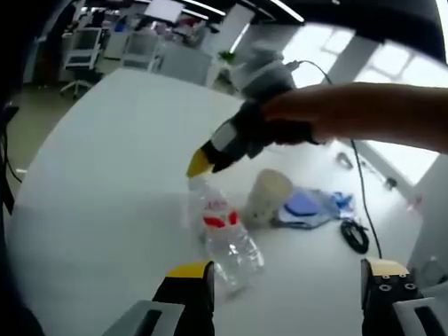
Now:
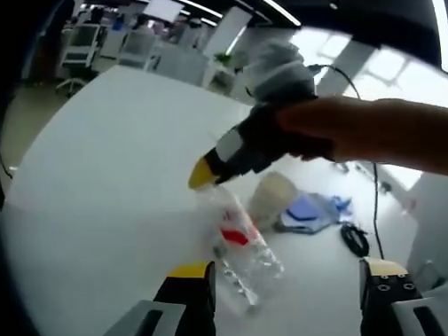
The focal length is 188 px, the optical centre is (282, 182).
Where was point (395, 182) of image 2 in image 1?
[400, 177]
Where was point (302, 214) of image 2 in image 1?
[301, 209]
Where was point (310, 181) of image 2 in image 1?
[310, 177]
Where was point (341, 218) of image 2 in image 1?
[341, 214]
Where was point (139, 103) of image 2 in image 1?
[142, 104]
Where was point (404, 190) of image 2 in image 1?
[409, 185]
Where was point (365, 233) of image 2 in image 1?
[365, 229]
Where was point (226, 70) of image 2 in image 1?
[231, 68]
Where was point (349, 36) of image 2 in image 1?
[353, 32]
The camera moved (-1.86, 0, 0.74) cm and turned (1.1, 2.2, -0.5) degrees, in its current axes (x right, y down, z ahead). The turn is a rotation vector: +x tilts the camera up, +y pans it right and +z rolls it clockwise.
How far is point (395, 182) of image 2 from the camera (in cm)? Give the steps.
Same point in image 1: (400, 177)
Lens distortion: too large to triangulate
Depth ≈ 214.2 cm
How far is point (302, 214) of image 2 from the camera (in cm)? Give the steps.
Same point in image 1: (301, 209)
Lens distortion: small
Corrected for the turn = (301, 209) rotated by (-1.1, -2.2, 0.5) degrees = (294, 213)
Shift in x = 294 - 302 = -8 px, too small to triangulate
Depth ≈ 41.3 cm
